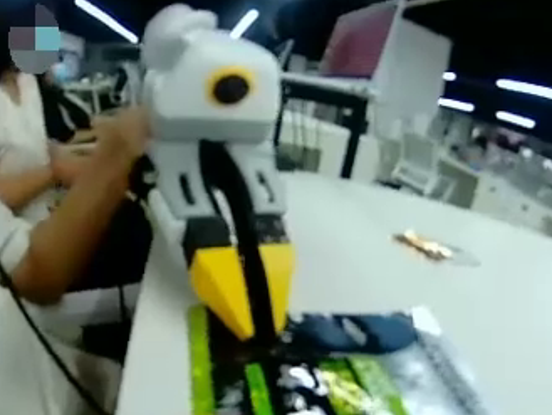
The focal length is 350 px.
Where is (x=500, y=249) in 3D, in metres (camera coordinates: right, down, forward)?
(0.402, 0.054, 0.530)

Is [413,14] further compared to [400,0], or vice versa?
[413,14]

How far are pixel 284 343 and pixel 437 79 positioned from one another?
4796 mm

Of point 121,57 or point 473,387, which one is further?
point 121,57

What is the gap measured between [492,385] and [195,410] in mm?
188

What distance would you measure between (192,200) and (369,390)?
14.5 centimetres

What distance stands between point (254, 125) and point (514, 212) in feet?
8.79

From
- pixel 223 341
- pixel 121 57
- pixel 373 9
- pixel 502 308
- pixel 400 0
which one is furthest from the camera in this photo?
pixel 121 57

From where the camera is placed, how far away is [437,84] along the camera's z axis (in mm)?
4093

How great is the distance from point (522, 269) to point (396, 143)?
315.8 cm

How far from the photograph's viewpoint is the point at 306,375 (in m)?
0.16

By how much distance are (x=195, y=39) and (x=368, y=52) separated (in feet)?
2.15

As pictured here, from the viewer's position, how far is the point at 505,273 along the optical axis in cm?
41.0

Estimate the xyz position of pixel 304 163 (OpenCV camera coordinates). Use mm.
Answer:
(155, -236, 1885)

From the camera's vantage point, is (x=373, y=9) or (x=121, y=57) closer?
(x=373, y=9)

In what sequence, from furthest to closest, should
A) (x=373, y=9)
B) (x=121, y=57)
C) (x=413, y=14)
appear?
(x=121, y=57), (x=413, y=14), (x=373, y=9)

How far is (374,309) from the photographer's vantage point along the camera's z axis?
236 mm

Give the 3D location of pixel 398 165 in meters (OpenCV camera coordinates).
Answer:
(1.178, -0.430, 3.235)

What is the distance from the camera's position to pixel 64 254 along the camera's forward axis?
328mm

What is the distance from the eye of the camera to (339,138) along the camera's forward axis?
191.4 cm

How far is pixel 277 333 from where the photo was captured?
180mm

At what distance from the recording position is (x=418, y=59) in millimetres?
3997

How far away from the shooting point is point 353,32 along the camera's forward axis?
0.83 metres
